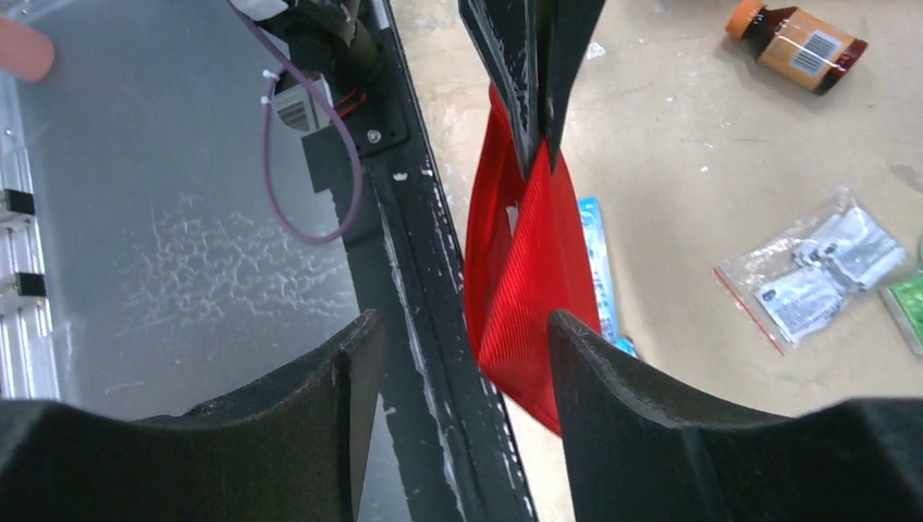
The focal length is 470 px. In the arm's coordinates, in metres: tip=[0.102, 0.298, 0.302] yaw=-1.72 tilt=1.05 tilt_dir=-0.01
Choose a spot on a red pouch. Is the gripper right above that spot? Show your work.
Red pouch: at (527, 263)
Spot straight below the gripper: (547, 326)
Gap right in the image ≈ 0.019 m (measured in the arm's xy plane; from this camera angle, the point appears left of the landing spot)
Gap up in the image ≈ 0.018 m
Image right, in the arm's axes = (cos(yaw), sin(yaw)) = (cos(-1.72), sin(-1.72)) = (-0.149, -0.989)
Image up, in the arm's axes = (-sin(yaw), cos(yaw)) = (0.989, -0.149)
Move = gap right × image right + gap up × image up = 0.019 × (-0.149, -0.989) + 0.018 × (0.989, -0.149) = (0.015, -0.021) m
Target = tip + move = (0.102, 0.298) + (0.015, -0.021) = (0.117, 0.277) m
Length of the move = √(0.015² + (-0.021)²) = 0.026 m
Lined up (within 0.02 m)? 0.026 ≥ 0.02, so no
